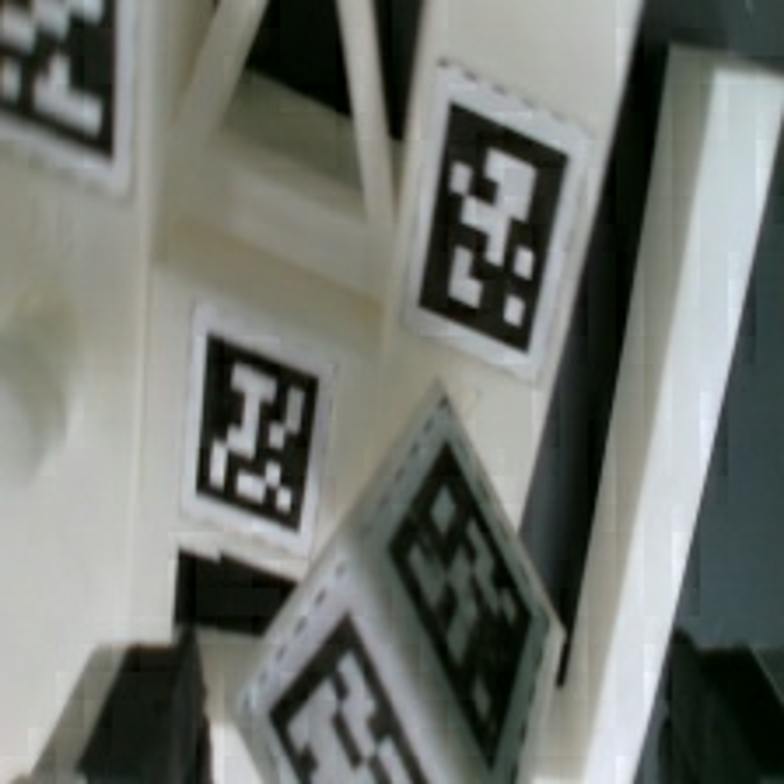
<question>The block at column 421, row 642 is how far from the camera? [centimetres] Digits only.</question>
<answer>7.9</answer>
<question>How wide is the square tag at column 260, row 407 from the gripper's point of view? [centimetres] Digits only.</question>
<answer>2.9</answer>
<question>Out of the narrow white bar at column 719, row 127 and the square tag at column 260, row 407, which one is the farther away?</question>
<answer>narrow white bar</answer>
